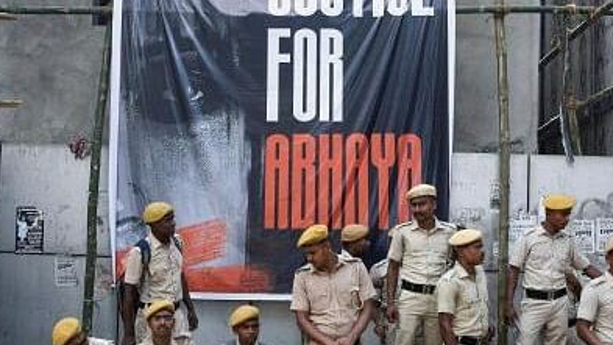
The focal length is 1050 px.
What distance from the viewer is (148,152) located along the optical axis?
9607 mm

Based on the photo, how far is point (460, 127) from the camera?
11.1 metres

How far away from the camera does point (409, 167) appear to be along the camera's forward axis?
955 cm

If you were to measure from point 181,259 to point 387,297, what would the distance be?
1.72 meters

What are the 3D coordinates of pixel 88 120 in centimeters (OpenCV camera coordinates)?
(-237, -56, 1160)

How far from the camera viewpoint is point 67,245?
9787mm

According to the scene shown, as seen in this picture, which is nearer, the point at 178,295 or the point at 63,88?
the point at 178,295

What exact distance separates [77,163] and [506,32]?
460 centimetres

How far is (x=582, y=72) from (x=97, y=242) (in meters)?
6.68

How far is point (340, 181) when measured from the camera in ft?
31.4

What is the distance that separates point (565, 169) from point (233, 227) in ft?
10.3

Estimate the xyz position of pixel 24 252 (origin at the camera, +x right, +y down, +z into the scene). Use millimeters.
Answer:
(-2578, 729, 9786)

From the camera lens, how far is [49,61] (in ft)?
38.4

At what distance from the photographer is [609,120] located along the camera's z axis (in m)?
11.9

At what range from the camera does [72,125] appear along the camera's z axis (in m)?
11.6

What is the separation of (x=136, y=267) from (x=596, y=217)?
13.9 feet

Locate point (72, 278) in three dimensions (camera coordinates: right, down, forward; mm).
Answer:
(-2138, 972, 9764)

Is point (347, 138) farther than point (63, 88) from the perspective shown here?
No

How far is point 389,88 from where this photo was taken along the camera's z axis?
966 centimetres

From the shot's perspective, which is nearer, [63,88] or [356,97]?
[356,97]

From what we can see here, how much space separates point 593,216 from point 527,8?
2030 mm
